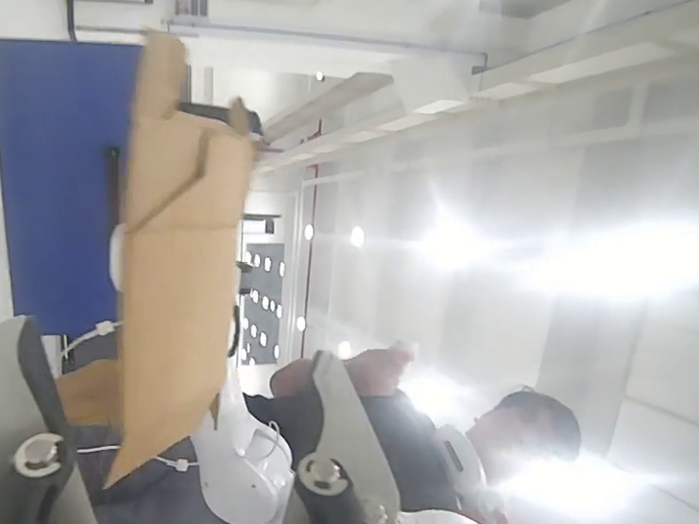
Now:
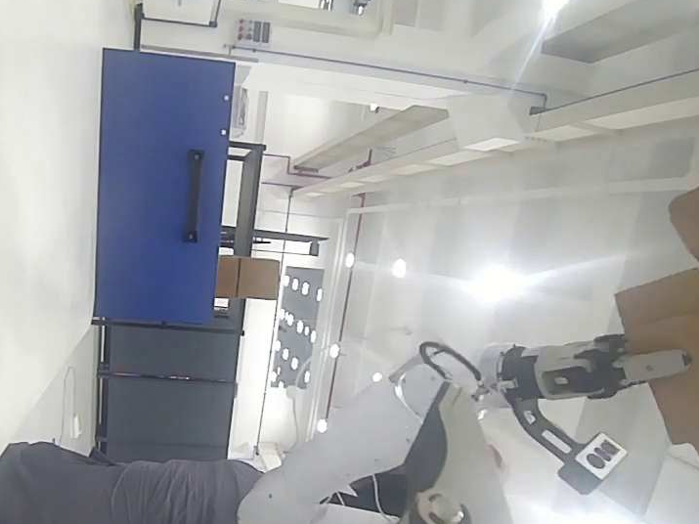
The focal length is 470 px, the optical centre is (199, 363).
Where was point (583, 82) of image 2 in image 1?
[522, 38]
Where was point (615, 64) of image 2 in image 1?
[552, 17]
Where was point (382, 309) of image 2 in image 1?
[344, 279]
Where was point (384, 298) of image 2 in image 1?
[345, 267]
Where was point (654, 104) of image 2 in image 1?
[593, 55]
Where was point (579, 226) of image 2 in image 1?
[527, 183]
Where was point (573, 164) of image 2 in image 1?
[517, 122]
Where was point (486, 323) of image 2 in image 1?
[446, 283]
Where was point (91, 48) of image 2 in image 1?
out of view
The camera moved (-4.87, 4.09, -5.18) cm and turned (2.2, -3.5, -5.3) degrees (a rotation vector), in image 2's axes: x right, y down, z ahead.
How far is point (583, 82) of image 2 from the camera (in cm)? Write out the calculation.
Match in image 1: (522, 38)
Lens distortion: too large to triangulate
Estimated depth ≈ 447.7 cm
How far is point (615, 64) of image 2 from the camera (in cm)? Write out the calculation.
Match in image 1: (552, 17)
Lens distortion: too large to triangulate
Estimated depth ≈ 409.1 cm
